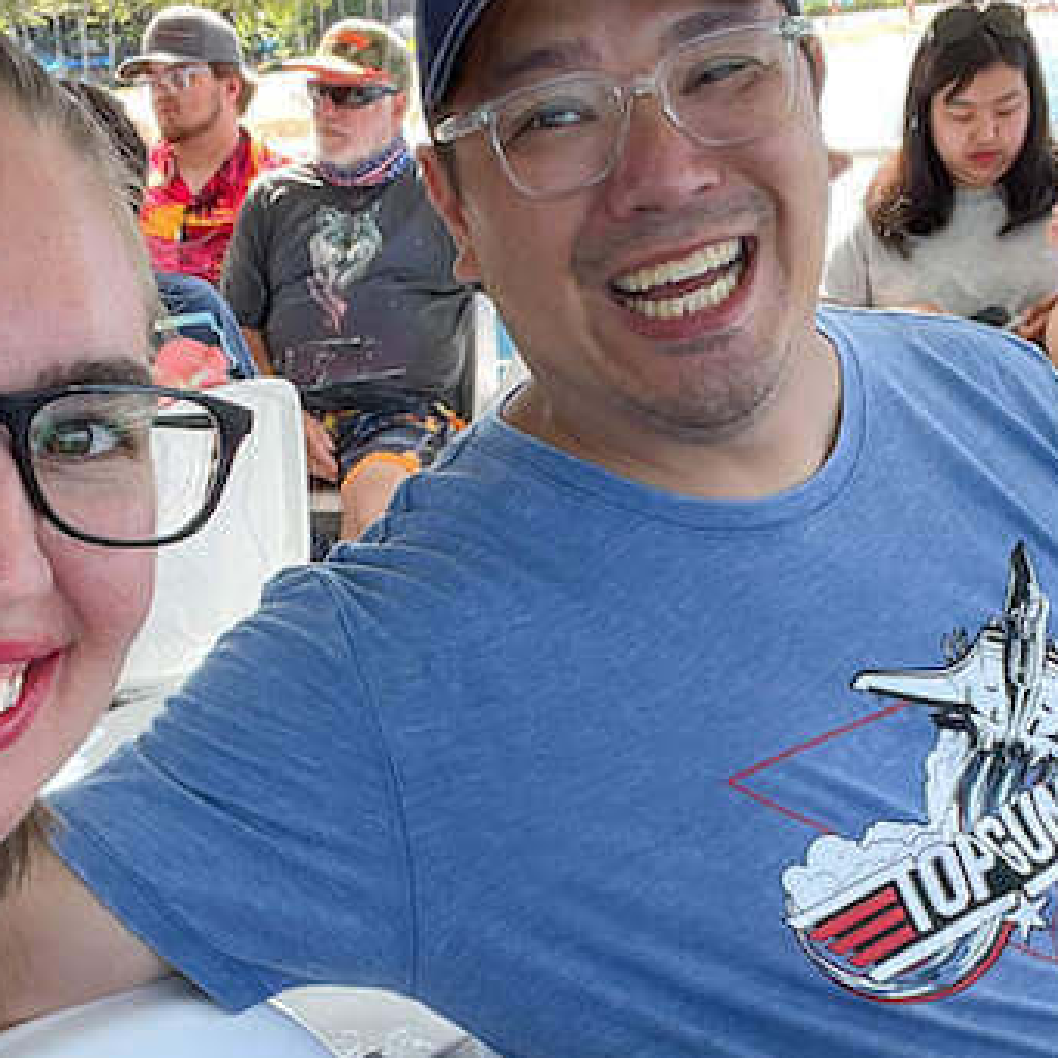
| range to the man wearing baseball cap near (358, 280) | 12 feet. |
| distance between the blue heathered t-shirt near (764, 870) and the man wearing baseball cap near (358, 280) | 8 feet. |
